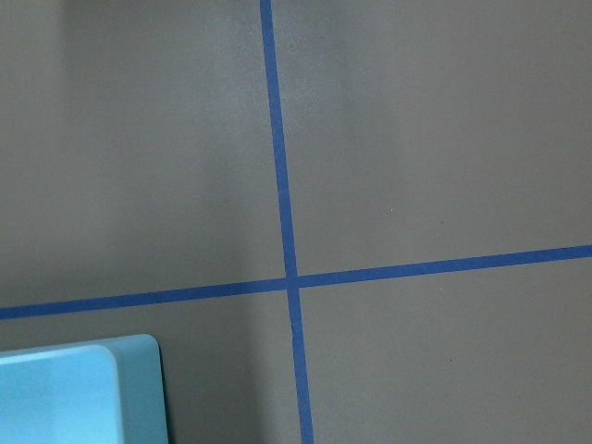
From this vantage point, how far off is pixel 31,136?
(a) 5 inches
(b) 15 inches
(c) 8 inches
(d) 3 inches
(b) 15 inches
From this vantage point, how far off is pixel 540,127?
(a) 56 inches
(b) 15 inches
(c) 29 inches
(d) 108 inches
(b) 15 inches
From this vantage point, how far off is pixel 66,363?
(a) 4 inches
(b) 8 inches
(c) 14 inches
(d) 26 inches
(c) 14 inches
From this vantage point, how far off is pixel 437,24?
(a) 4 inches
(b) 10 inches
(c) 15 inches
(d) 6 inches
(c) 15 inches
From this vantage point, how far off is pixel 138,380?
(a) 22 inches
(b) 12 inches
(c) 43 inches
(b) 12 inches
From this vantage point, how far off is pixel 139,15?
(a) 16 inches
(b) 11 inches
(c) 7 inches
(a) 16 inches
So how far away from us is pixel 283,352 in this picture?
(a) 58 inches
(b) 29 inches
(c) 15 inches
(c) 15 inches
